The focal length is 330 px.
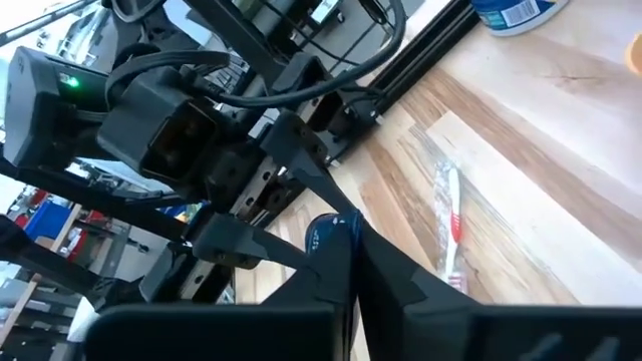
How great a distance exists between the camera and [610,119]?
29.7 cm

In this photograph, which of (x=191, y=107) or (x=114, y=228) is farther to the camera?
(x=114, y=228)

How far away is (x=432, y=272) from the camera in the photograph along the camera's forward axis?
353 millimetres

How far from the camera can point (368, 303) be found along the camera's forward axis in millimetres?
82

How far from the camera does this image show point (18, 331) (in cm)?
256.9

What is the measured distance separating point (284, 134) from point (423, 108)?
0.35 m

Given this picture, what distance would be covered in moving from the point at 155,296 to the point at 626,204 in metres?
0.35

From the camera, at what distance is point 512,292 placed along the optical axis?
0.29 meters

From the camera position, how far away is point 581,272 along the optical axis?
0.854 feet

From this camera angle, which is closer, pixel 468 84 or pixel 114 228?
pixel 468 84

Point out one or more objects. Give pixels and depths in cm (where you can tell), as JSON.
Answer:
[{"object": "tube", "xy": [331, 233]}, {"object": "pink toothbrush", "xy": [454, 226], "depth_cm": 35.6}]

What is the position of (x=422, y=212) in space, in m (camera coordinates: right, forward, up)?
(0.124, 0.400, -0.036)

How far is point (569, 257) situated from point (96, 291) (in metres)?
0.81

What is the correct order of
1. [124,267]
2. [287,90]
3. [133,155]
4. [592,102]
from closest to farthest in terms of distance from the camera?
[133,155]
[287,90]
[592,102]
[124,267]

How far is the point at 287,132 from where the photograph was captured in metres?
0.19

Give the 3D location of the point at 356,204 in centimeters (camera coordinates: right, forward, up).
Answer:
(5.3, 49.6, -3.2)

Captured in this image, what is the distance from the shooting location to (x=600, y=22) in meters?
0.35

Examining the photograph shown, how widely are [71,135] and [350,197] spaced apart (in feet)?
1.25
